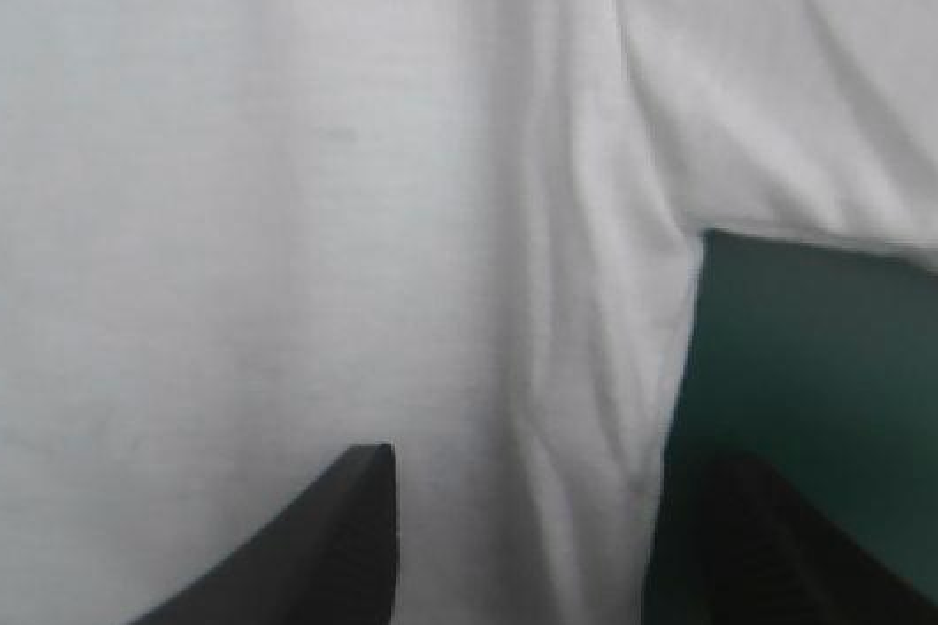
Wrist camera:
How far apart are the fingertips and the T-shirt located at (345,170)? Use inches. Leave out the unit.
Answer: 2.3
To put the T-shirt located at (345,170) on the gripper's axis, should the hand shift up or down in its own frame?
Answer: up
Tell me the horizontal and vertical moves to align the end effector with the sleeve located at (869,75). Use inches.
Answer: right 1.7; up 2.2
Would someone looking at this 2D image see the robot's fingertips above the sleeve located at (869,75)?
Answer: no
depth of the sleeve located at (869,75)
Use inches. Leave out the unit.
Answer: 4.8
